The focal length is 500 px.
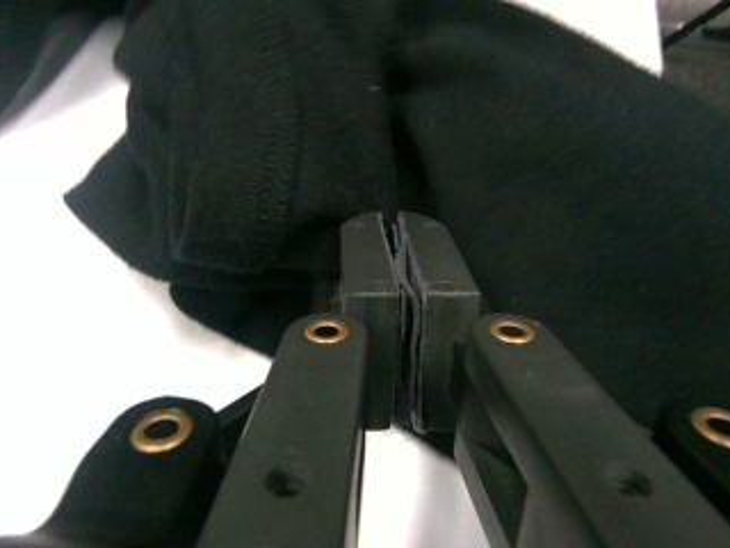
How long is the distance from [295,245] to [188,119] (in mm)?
47

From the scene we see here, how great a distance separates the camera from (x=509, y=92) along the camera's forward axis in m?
0.142

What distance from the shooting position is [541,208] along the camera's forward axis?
146 millimetres

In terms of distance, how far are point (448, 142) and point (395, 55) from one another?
33 millimetres

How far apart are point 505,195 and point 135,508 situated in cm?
12.2

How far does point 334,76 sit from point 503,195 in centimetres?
5.9

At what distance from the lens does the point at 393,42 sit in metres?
0.153

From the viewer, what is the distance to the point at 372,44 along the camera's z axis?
14.7 cm

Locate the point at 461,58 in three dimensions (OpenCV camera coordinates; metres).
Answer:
(0.028, -0.063, 0.145)

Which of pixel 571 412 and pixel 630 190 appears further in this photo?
pixel 630 190

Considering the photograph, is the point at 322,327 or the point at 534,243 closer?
the point at 322,327

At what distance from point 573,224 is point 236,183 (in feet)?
0.317

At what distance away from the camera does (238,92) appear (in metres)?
0.129

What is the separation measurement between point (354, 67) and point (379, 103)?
12 mm

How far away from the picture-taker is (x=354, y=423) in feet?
0.201

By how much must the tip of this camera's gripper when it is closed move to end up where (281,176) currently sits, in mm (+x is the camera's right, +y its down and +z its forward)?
(-23, -20, 18)

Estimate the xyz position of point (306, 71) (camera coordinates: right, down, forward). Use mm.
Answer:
(-16, -55, 133)

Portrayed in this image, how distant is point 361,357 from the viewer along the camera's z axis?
0.072 m

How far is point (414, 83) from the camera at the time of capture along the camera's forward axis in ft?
0.497

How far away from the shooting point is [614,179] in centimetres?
14.3

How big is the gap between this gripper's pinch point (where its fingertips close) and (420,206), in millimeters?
49

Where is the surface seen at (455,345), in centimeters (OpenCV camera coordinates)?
(1.6, 1.2, 8.7)

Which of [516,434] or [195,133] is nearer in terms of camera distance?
[516,434]

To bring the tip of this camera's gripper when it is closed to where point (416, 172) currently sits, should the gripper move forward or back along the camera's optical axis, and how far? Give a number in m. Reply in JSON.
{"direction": "forward", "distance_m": 0.045}

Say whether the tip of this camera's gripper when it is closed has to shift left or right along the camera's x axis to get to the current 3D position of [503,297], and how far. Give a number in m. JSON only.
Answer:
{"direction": "right", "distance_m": 0.037}
